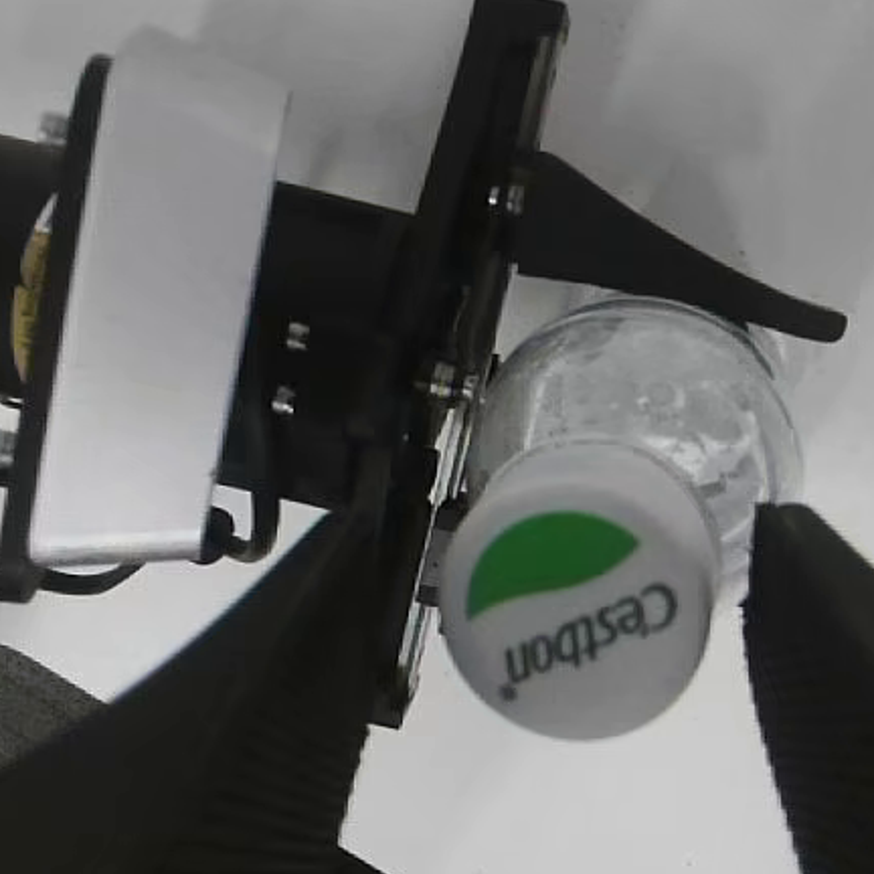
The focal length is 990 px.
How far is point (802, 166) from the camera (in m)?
0.263
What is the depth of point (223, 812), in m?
0.071
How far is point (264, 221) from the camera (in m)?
0.131
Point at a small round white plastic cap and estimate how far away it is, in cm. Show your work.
Position in the image: (583, 559)
Edge pixels: (551, 735), (605, 439)
Apparent size = sqrt((605 - 551)^2 + (735 - 439)^2) = 301 px
True size: about 3.4 cm
Distance from the camera = focal length * true size / apparent size = 990 * 3.4 / 301 = 11.2 cm
